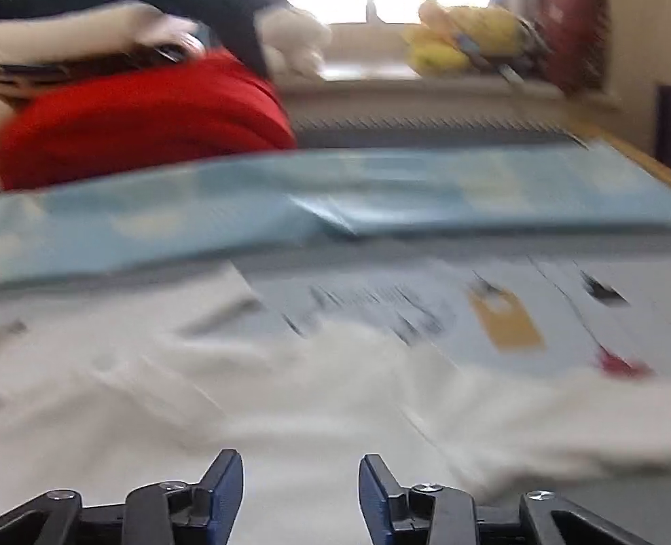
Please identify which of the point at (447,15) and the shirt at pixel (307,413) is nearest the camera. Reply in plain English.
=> The shirt at pixel (307,413), by the look of it.
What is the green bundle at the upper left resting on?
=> The bundle there is red, not green.
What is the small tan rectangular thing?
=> It looks like a cardboard tag.
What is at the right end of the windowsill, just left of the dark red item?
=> It looks like a yellow stuffed toy.
